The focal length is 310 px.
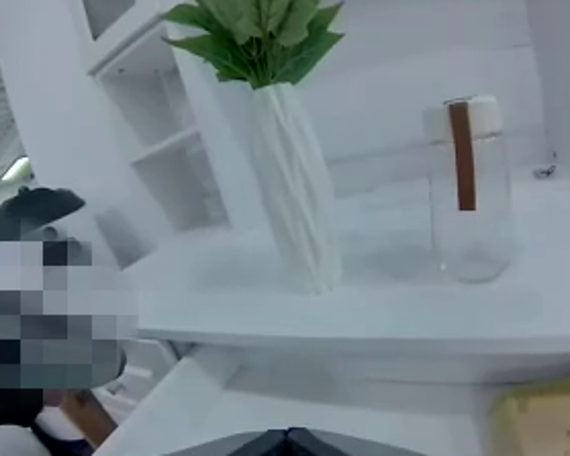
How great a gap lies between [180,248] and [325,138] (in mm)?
458

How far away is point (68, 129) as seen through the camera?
46.38 inches

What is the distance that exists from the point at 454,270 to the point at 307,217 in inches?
5.85

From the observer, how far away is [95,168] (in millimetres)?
1177

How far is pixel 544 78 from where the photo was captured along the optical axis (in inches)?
20.25

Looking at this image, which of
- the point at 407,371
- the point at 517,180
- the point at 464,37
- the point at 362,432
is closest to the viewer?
the point at 362,432

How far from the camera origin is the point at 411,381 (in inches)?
12.32

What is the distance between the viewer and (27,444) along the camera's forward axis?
0.71m

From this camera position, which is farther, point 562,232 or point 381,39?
point 381,39

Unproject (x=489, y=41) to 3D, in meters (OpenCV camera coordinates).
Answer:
(0.439, -0.424, 0.568)

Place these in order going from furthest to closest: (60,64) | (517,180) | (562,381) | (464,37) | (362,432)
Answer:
(60,64) → (464,37) → (517,180) → (362,432) → (562,381)

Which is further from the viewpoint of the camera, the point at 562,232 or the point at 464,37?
the point at 464,37

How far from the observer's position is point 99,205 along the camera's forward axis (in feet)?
4.08

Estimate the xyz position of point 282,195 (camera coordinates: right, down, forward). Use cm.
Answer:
(-0.2, -3.1, 29.2)

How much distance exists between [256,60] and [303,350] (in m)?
0.27

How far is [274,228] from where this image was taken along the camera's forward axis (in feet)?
1.04

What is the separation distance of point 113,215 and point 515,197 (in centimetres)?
134.8

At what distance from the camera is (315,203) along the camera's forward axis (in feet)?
0.96

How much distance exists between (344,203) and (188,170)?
534mm

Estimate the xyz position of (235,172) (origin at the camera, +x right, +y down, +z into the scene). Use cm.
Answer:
(-11.6, -13.1, 73.0)

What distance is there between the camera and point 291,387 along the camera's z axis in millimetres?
366

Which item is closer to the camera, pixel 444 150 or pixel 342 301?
pixel 444 150

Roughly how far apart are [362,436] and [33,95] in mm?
1820
